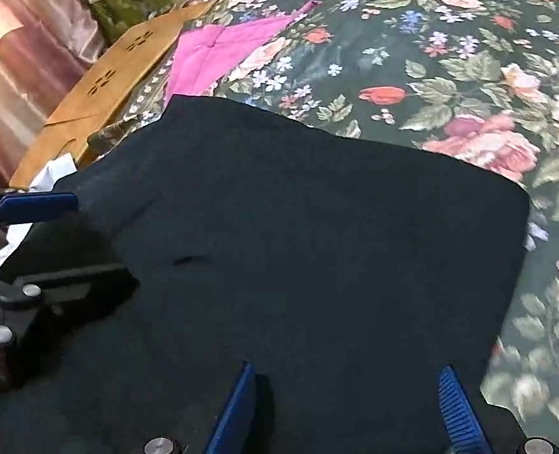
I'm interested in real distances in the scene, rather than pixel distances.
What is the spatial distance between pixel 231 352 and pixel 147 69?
2.211 ft

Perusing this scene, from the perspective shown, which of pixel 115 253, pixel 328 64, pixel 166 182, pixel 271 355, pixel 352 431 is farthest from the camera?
pixel 328 64

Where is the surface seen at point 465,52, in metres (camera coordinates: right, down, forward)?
(0.120, -0.124, 0.231)

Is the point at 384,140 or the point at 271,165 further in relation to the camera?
the point at 384,140

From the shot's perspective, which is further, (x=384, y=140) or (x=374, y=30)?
(x=374, y=30)

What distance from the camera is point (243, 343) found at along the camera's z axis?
12.8 centimetres

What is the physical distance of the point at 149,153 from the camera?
9.57 inches

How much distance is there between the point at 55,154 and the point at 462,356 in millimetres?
749

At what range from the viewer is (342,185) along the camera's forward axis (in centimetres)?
16.6

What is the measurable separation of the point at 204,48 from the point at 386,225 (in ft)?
1.45

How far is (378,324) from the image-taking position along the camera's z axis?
0.12 metres

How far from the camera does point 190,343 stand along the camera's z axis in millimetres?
134

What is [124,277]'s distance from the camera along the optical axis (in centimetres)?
16.0

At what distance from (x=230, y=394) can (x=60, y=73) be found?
1.84 metres

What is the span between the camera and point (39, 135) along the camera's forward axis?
787 mm

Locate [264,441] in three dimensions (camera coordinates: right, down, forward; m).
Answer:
(-0.006, 0.060, 0.101)

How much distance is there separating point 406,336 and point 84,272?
0.421 feet

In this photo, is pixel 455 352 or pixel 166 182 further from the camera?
pixel 166 182

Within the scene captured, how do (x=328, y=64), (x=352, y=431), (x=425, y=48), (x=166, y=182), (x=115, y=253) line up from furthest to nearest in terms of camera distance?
(x=328, y=64), (x=425, y=48), (x=166, y=182), (x=115, y=253), (x=352, y=431)

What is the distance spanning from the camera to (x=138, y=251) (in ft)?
0.59

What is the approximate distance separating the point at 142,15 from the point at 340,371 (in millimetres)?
1784

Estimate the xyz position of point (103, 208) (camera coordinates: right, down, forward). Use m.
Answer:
(-0.104, -0.013, 0.217)

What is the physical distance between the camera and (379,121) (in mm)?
227
